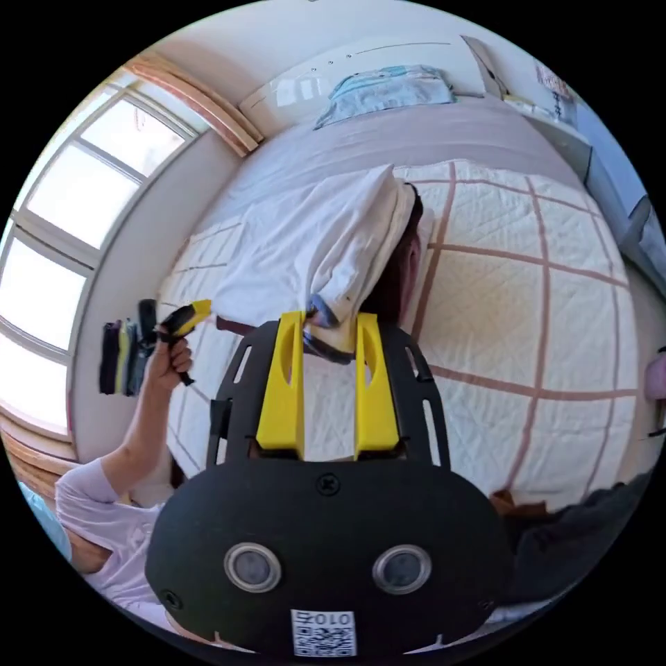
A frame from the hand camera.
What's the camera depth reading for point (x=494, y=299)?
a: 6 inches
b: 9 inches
b
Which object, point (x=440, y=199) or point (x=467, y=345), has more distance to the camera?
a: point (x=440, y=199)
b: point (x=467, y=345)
a
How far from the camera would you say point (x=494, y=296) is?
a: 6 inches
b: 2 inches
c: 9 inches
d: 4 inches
c
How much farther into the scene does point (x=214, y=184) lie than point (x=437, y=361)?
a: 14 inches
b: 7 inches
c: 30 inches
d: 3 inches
c
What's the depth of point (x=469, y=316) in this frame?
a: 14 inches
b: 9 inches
b
